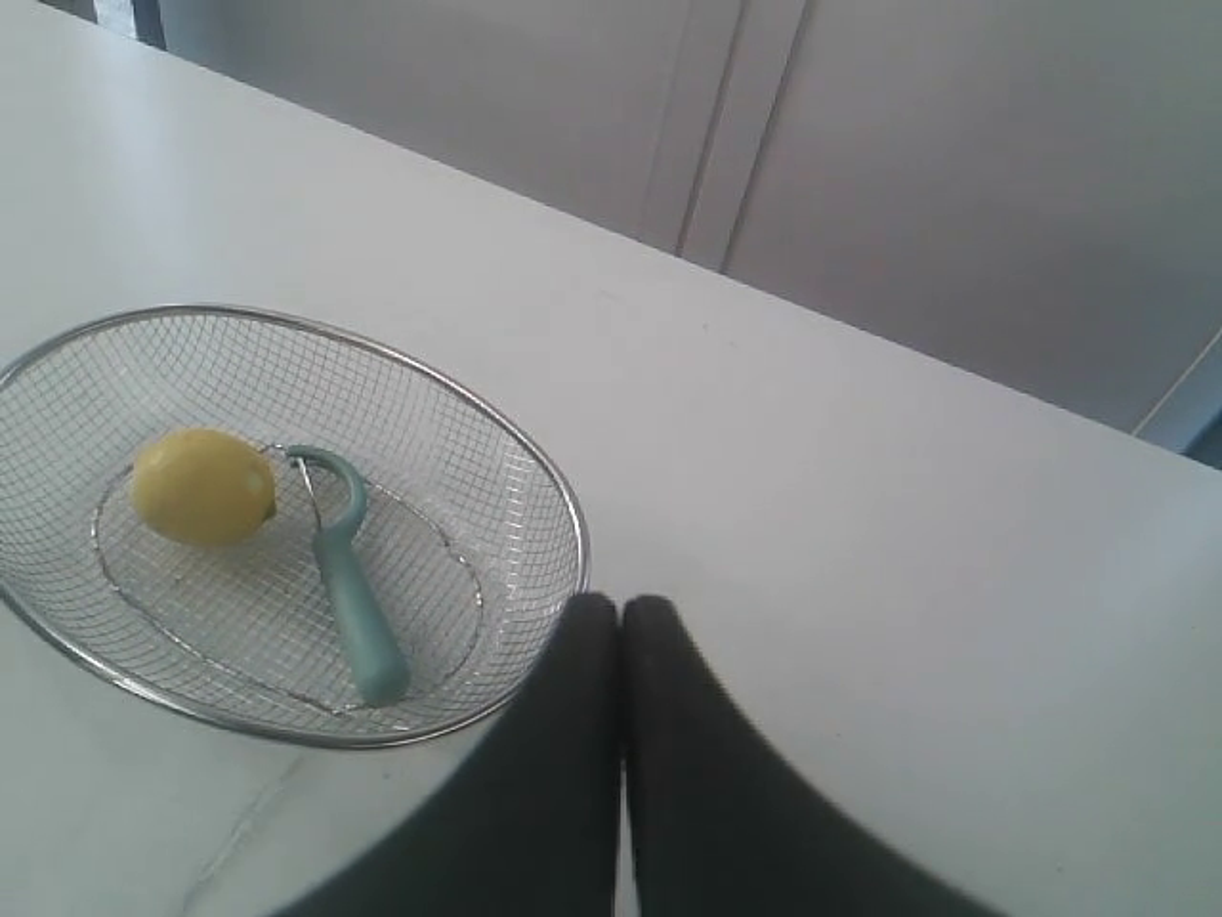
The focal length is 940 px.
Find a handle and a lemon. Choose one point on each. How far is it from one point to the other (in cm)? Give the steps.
Handle: at (375, 658), depth ≈ 43.4 cm
Lemon: at (201, 486), depth ≈ 45.3 cm
Gap across the image ≈ 11.7 cm
Depth gap = 45.3 − 43.4 = 1.9 cm
Distance = √(gap across the image² + depth gap²) = √(11.7² + 1.9²) = 11.9 cm
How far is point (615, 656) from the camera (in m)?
0.10
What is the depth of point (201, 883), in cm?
38.8
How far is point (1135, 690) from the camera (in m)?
0.53
